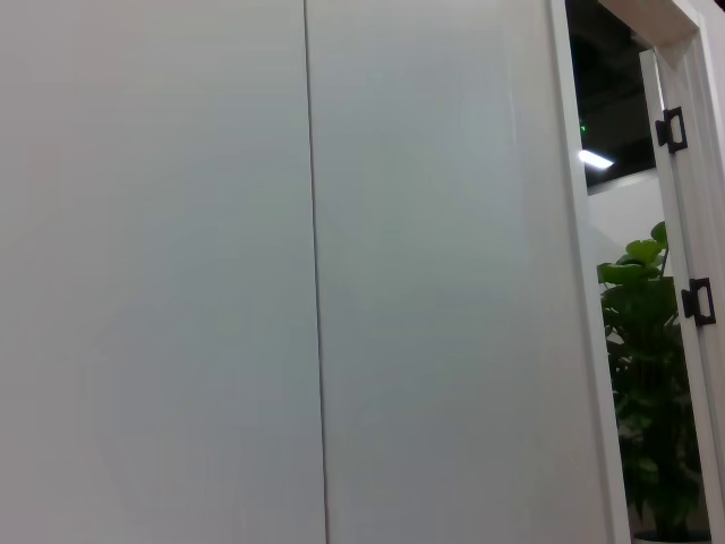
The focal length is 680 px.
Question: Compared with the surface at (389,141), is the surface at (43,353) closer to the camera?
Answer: yes

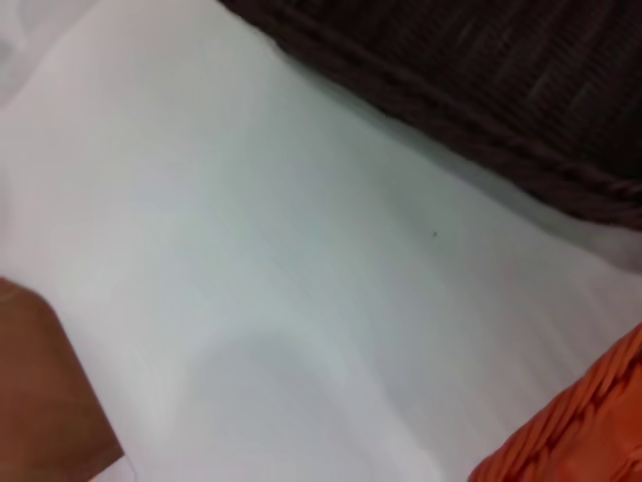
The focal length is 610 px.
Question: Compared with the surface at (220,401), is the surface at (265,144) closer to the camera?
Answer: no

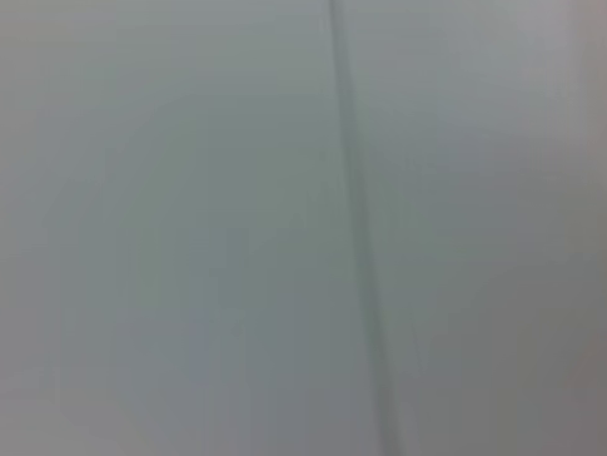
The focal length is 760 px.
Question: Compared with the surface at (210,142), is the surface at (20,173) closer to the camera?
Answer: yes

